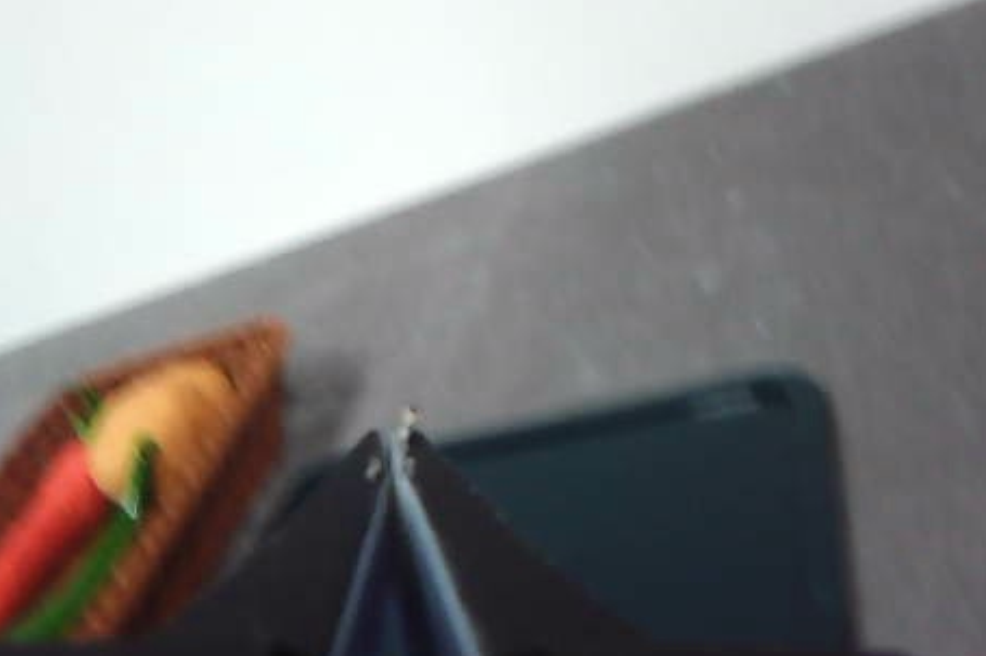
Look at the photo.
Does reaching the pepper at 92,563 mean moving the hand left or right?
Left
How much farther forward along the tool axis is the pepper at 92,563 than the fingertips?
About 301mm
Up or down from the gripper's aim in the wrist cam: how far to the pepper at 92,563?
Down: 253mm
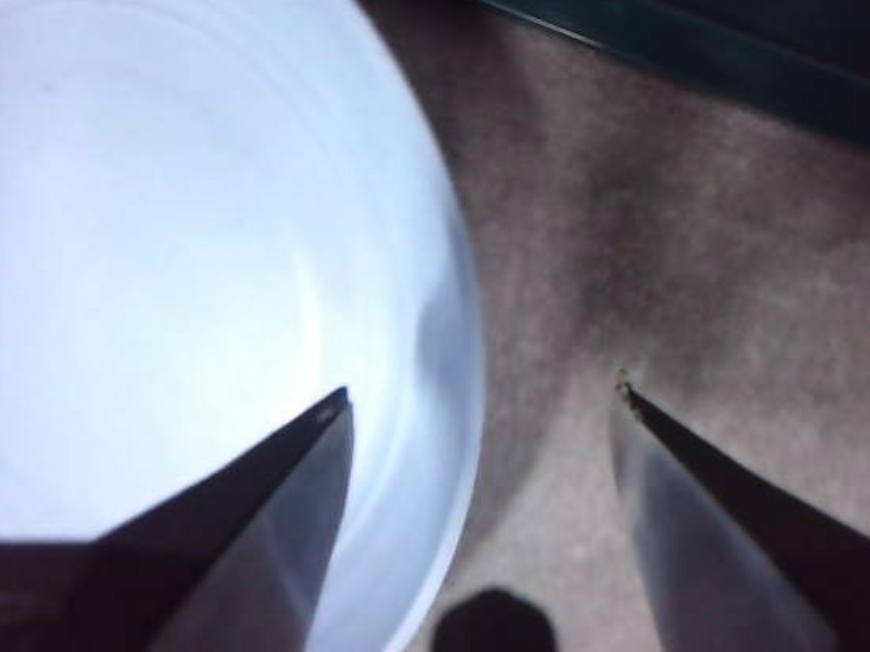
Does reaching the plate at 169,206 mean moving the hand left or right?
Left
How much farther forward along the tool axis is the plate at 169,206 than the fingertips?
About 40mm
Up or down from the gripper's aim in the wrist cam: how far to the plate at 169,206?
Up: 27mm
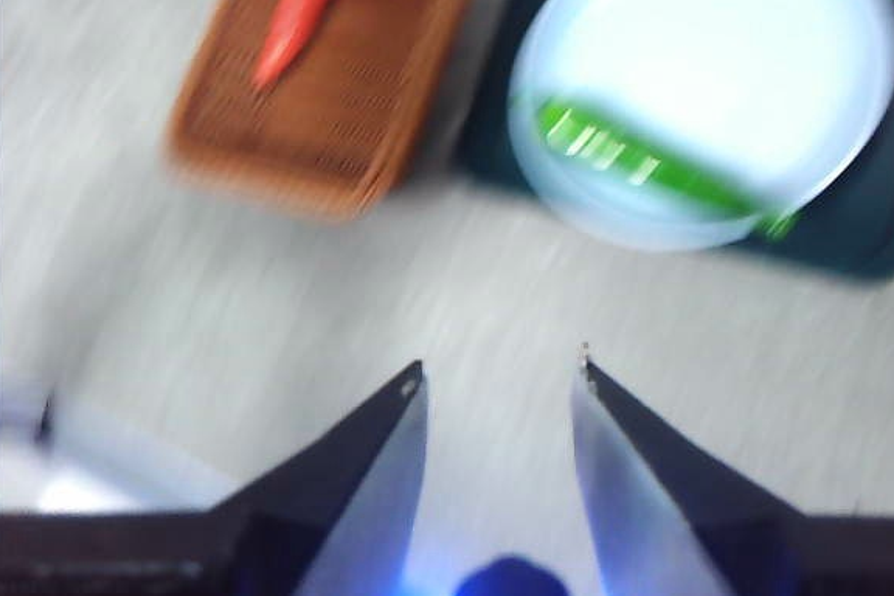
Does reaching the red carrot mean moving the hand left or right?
Left
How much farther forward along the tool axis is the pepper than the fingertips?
About 253mm
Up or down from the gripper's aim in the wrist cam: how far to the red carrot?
Up: 53mm
